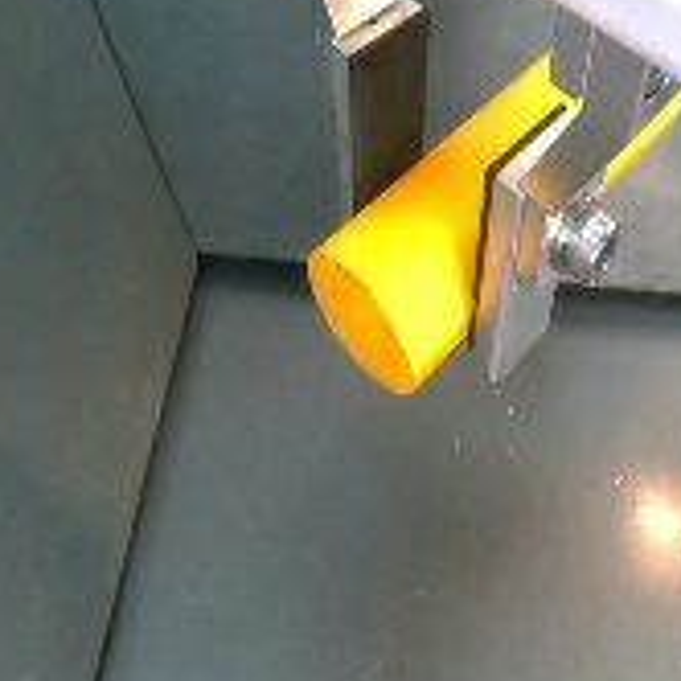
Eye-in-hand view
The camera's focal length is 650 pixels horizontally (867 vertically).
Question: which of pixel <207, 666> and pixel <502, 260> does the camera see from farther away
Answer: That would be pixel <207, 666>.

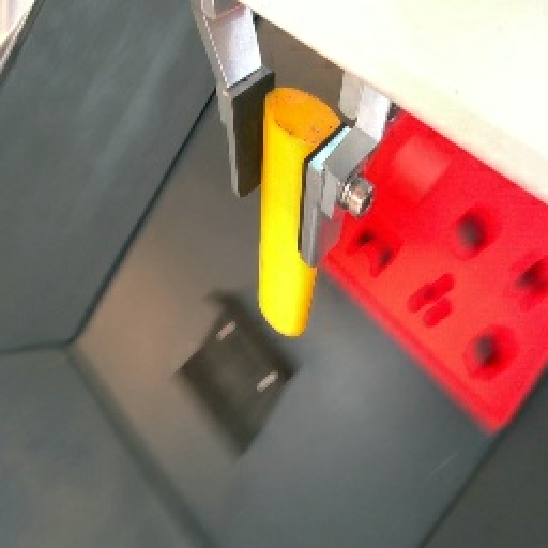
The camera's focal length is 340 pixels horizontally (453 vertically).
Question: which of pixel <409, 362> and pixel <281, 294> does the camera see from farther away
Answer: That would be pixel <409, 362>.

